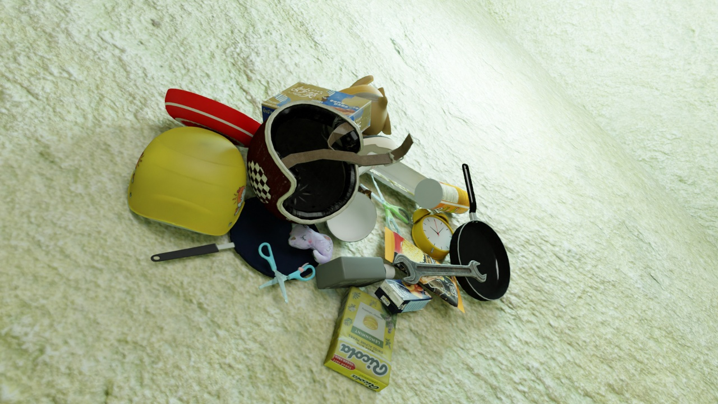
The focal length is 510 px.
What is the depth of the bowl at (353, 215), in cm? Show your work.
Endpoints: (336, 237), (373, 202)
Actual size ~ 11.3 cm
Size in pixels = sqrt((373 - 336)**2 + (237 - 202)**2) = 51 px
Distance = focal length * actual size / size in pixels = 510 * 11.3 / 51 = 113.0 cm
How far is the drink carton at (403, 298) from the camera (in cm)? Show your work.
Endpoints: (376, 297), (431, 297)
Actual size ~ 11.5 cm
Size in pixels = 431 - 376 = 55 px
Distance = focal length * actual size / size in pixels = 510 * 11.5 / 55 = 106.6 cm
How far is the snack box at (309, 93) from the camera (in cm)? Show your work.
Endpoints: (263, 101), (370, 113)
Actual size ~ 24.8 cm
Size in pixels = sqrt((370 - 263)**2 + (113 - 101)**2) = 108 px
Distance = focal length * actual size / size in pixels = 510 * 24.8 / 108 = 117.1 cm
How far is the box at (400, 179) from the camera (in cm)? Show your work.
Endpoints: (367, 172), (415, 199)
Actual size ~ 14.3 cm
Size in pixels = sqrt((415 - 367)**2 + (199 - 172)**2) = 55 px
Distance = focal length * actual size / size in pixels = 510 * 14.3 / 55 = 132.6 cm
